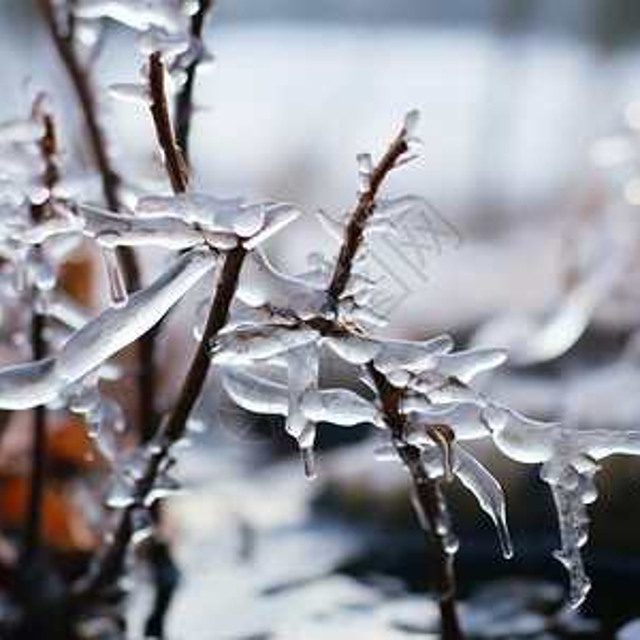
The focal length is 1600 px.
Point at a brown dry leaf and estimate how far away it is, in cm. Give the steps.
Location: (52, 515)
Endpoints: (1, 487), (99, 545)
Span in the image = √((99 − 1)² + (545 − 487)²) = 114 px
Real span ≈ 4.0 cm
Distance = focal length × real span ÷ span in the image = 1600 × 4.0 ÷ 114 = 56.1 cm
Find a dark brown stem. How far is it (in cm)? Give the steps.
Location: (169, 432)
Endpoints: (88, 598), (246, 252)
Span in the image = √((246 − 88)² + (598 − 252)²) = 380 px
Real span ≈ 9.2 cm
Distance = focal length × real span ÷ span in the image = 1600 × 9.2 ÷ 380 = 38.7 cm
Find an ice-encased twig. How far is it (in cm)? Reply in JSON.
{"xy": [84, 344], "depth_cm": 34.6}
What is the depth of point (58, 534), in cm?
55.5
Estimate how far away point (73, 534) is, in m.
0.555
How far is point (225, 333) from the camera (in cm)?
35.2
